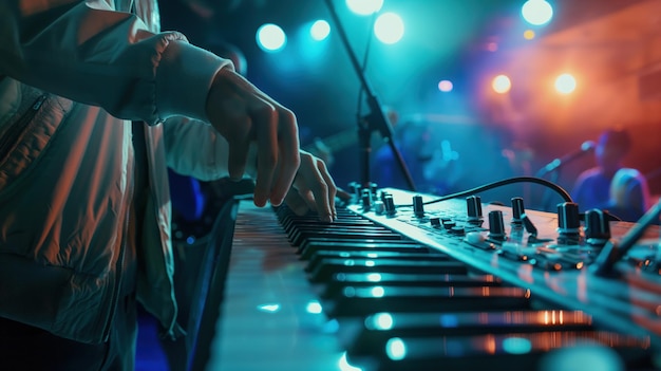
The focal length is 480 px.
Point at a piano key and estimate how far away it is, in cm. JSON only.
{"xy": [453, 327], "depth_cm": 16.7}
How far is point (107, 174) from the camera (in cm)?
37.0
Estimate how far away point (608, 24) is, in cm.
164.2
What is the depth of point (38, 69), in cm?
25.2
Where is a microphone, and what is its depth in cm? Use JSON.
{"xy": [567, 158], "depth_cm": 130.7}
